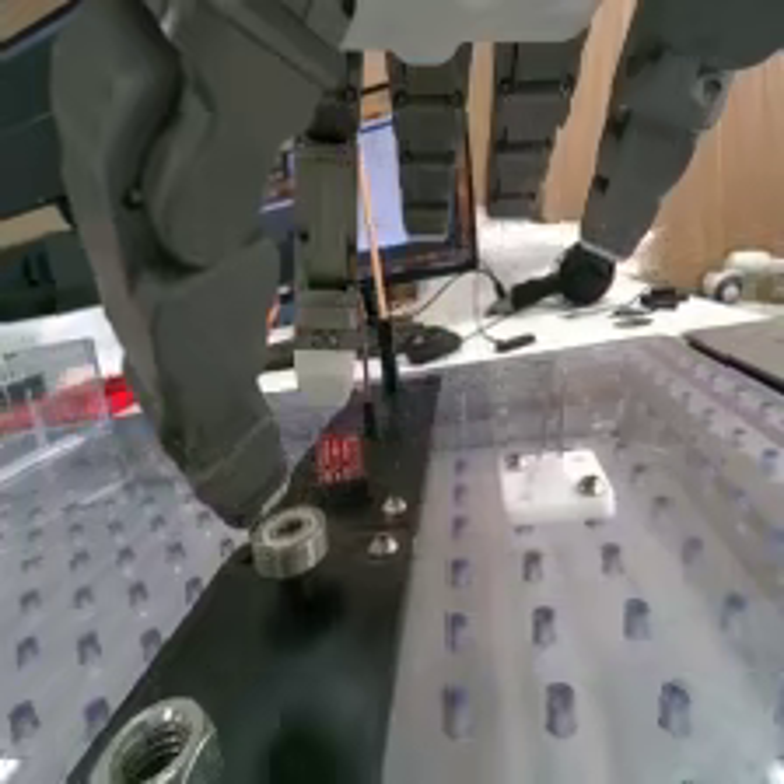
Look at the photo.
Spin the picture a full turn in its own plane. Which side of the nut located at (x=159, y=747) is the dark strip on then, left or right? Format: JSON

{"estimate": "right"}

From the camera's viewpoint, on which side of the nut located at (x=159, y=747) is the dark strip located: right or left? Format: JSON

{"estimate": "right"}

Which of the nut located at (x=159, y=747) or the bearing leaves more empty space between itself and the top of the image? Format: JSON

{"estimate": "the nut"}

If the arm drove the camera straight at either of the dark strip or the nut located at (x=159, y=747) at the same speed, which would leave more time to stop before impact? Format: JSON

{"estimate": "the dark strip"}

